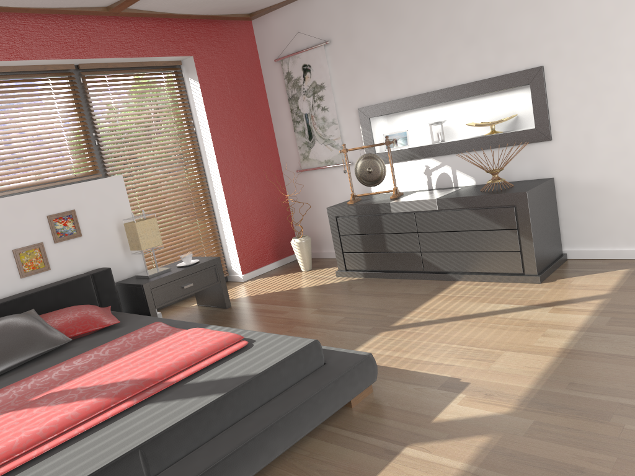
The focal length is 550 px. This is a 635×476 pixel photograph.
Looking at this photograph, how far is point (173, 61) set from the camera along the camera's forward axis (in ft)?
16.1

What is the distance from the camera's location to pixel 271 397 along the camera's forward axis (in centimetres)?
225

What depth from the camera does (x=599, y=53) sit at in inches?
138

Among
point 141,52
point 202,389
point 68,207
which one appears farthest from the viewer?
point 141,52

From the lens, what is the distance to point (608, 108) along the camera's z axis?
3559 mm

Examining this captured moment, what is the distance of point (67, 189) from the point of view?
394 centimetres

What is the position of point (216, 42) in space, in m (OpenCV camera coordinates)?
(-0.93, -1.80, 5.07)

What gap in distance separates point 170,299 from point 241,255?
50.2 inches

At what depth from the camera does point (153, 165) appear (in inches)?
188

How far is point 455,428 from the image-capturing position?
2.12m

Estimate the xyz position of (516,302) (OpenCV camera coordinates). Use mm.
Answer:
(1200, 387, 3320)

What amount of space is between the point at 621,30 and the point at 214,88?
3266 mm

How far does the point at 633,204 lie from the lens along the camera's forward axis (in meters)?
3.61

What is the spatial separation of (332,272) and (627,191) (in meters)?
2.39

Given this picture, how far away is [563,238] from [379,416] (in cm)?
236

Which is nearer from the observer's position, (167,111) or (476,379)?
(476,379)

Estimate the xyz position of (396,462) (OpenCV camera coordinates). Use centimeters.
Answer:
(29, 81, 198)

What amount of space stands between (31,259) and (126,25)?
201cm

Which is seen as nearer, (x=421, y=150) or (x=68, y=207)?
(x=68, y=207)

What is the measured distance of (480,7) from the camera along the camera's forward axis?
12.9 feet

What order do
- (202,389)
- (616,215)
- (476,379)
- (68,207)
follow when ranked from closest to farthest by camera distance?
(202,389) → (476,379) → (616,215) → (68,207)

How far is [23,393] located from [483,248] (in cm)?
285

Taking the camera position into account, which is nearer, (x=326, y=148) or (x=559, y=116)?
(x=559, y=116)
